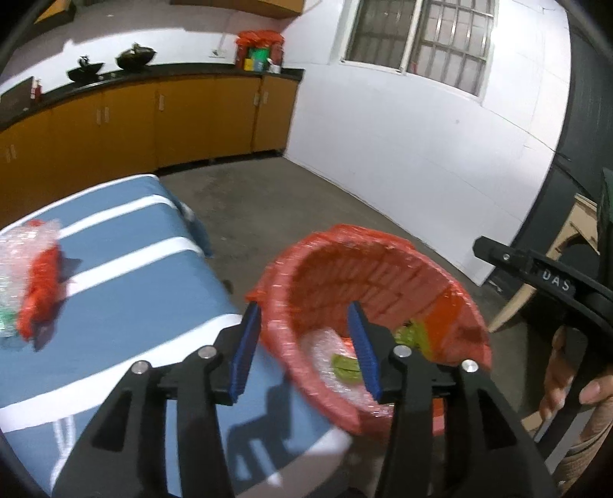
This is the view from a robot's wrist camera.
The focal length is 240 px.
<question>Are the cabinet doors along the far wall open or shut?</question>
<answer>The cabinet doors along the far wall are shut.</answer>
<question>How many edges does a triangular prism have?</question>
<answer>Nine edges</answer>
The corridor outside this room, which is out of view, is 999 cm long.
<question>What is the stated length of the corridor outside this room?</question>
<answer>The stated length of the corridor is 999 cm.</answer>
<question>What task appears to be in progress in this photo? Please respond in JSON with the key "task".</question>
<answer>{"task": "placing items into a lined bin with a hand-held gripper"}</answer>
<question>I want to know how far the bin near <439, 272> is from the camera. (Unit: cm) No need to be exact.</question>
<answer>31 centimetres</answer>
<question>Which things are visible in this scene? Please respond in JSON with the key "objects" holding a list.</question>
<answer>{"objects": ["gripper", "striped cloth", "round bin", "plastic bags", "cabinets", "countertop", "barred window", "hand"]}</answer>
